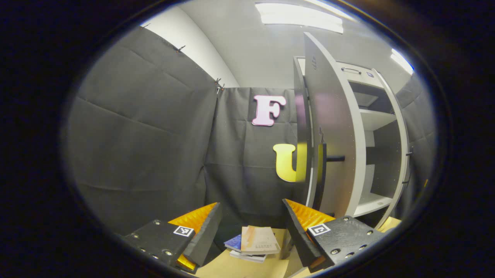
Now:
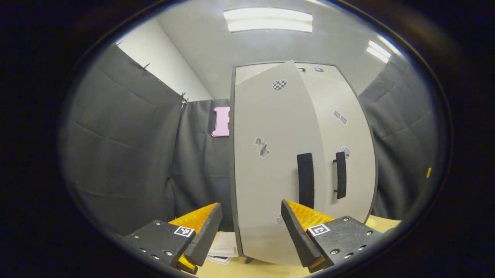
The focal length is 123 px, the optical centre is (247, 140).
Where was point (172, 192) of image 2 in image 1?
[203, 180]
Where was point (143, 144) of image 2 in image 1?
[179, 128]
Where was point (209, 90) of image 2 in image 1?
[238, 79]
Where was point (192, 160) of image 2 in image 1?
[230, 147]
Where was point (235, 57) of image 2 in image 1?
[268, 49]
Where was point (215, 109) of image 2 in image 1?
[255, 97]
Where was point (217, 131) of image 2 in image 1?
[258, 119]
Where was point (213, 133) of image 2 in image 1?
[254, 122]
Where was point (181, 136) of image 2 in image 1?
[218, 123]
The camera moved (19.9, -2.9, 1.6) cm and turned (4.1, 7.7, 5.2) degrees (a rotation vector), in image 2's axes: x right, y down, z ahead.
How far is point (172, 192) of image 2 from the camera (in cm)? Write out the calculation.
Match in image 1: (203, 180)
Lens distortion: too large to triangulate
Depth ≈ 84.3 cm
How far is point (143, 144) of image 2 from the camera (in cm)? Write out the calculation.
Match in image 1: (179, 128)
Lens distortion: too large to triangulate
Depth ≈ 68.0 cm
